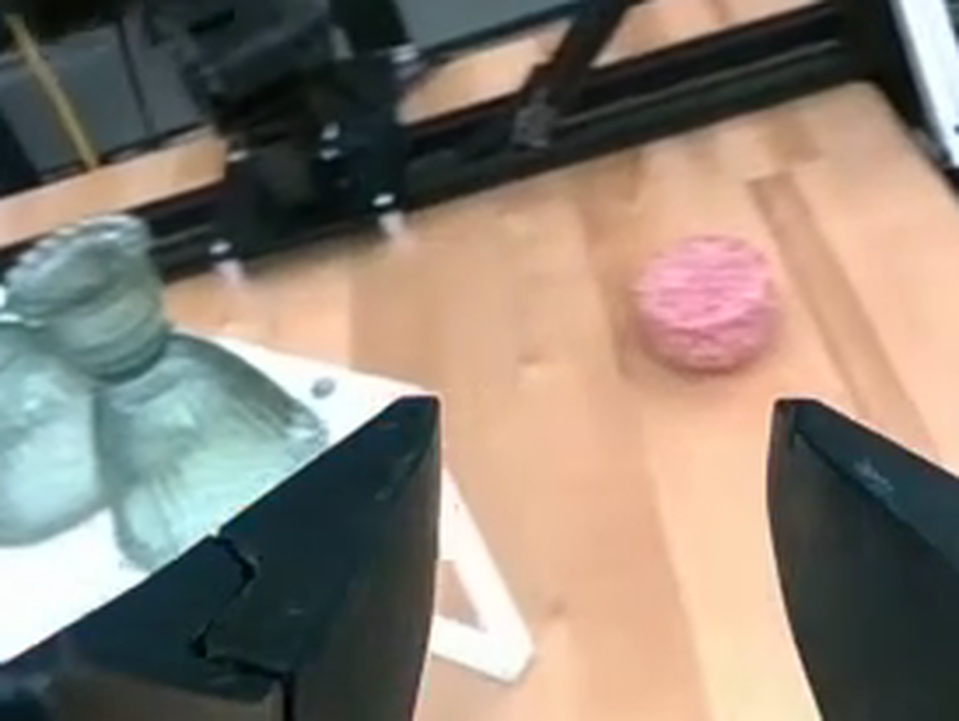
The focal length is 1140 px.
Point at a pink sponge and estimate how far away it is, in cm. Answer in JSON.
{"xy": [708, 306], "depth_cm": 51.9}
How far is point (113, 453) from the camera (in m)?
0.315
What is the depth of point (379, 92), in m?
0.762
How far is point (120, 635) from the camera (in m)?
0.061
